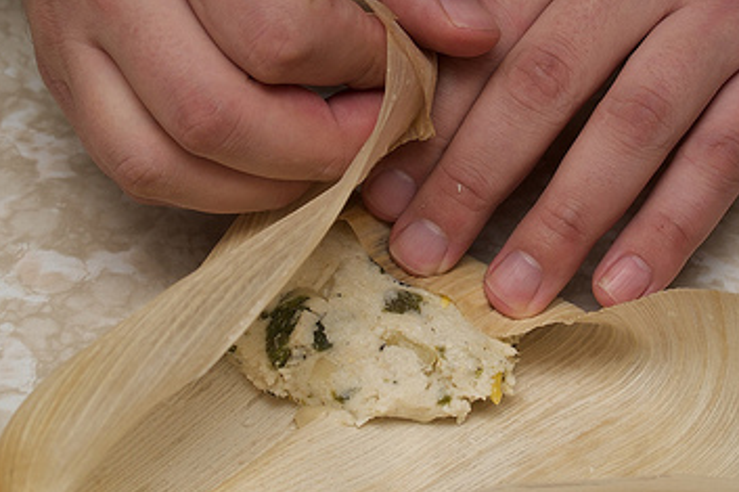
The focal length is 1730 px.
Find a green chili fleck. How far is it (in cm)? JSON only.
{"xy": [283, 329], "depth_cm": 47.3}
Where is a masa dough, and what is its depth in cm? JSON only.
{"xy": [371, 344], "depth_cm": 47.1}
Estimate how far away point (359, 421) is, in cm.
46.2
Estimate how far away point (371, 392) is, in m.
0.462
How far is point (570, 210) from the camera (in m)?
0.490
